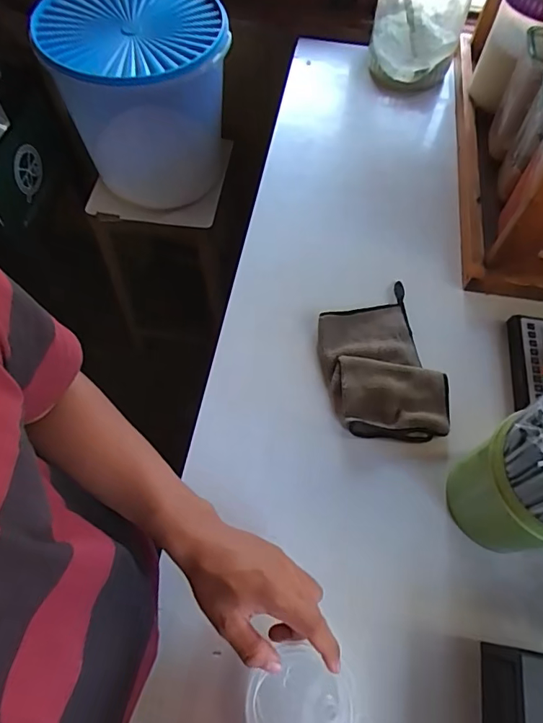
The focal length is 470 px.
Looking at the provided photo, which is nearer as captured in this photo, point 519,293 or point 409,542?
point 409,542

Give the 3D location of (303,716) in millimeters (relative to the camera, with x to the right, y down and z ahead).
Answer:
(28, 306, 420)

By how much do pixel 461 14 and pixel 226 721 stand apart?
1.035 meters

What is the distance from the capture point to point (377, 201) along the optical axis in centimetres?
73.6

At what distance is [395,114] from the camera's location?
832mm

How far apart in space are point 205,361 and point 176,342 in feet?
0.364

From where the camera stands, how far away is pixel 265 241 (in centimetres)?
67.0

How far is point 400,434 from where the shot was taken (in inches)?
21.82

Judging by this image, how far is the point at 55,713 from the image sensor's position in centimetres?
32.9

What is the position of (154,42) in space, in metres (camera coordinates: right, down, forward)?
(-0.201, -0.549, 0.795)

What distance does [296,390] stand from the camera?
593mm

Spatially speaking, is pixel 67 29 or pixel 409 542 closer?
pixel 409 542

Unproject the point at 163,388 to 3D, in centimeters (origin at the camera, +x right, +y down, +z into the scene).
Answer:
(-34.4, 8.3, 151.7)

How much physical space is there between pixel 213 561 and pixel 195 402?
115.6 centimetres

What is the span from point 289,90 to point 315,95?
52 millimetres

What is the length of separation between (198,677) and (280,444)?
244mm

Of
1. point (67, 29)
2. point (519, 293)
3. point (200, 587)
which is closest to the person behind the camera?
point (200, 587)

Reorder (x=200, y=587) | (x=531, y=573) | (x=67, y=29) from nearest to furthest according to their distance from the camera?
(x=200, y=587) < (x=531, y=573) < (x=67, y=29)

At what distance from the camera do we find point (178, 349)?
1.470m

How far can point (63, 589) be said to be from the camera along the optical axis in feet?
1.116

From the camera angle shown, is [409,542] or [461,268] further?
[461,268]

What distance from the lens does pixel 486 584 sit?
0.493 metres

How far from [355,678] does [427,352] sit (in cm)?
40.6
